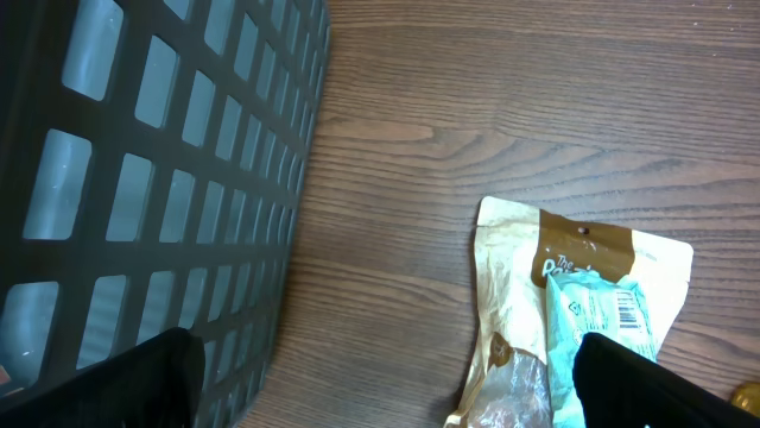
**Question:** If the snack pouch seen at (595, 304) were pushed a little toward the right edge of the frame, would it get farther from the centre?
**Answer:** Yes

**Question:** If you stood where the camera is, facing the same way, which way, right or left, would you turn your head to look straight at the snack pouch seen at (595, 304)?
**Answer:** Right

